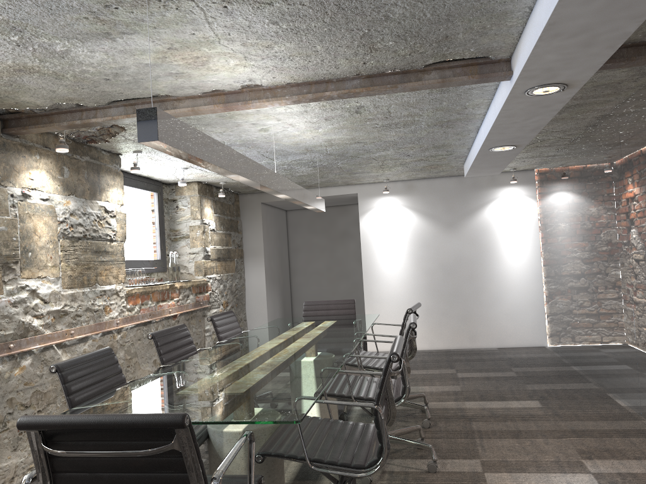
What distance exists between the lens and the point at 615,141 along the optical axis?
398 cm

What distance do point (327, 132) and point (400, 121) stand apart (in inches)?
22.1

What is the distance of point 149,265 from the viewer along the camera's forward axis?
18.5ft

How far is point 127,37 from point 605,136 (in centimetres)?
347

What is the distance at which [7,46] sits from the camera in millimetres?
2275

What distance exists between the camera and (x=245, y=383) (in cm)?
233

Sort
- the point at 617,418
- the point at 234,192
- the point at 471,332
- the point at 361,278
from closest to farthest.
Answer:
the point at 617,418 → the point at 471,332 → the point at 234,192 → the point at 361,278

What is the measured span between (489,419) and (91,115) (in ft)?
10.8

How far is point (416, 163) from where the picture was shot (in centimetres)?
583

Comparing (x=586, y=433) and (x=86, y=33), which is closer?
(x=86, y=33)

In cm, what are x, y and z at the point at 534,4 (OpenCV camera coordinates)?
(82, -93, 218)

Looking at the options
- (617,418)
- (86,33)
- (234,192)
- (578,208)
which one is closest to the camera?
(86,33)

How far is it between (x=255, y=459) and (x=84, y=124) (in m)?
2.14

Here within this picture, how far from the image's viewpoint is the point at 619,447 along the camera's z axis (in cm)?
328

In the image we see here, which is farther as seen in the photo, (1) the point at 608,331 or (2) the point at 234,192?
(2) the point at 234,192

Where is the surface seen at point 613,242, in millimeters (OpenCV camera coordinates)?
(2159, 2, 4157)

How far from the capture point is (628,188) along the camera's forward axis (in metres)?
3.80

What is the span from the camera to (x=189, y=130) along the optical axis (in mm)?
2098

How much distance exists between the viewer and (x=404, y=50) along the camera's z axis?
102 inches

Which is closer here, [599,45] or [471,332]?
[599,45]

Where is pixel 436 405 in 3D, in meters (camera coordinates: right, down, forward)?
(0.89, 1.29, 4.42)

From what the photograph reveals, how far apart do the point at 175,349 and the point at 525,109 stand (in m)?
2.55

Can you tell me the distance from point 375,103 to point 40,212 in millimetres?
2213
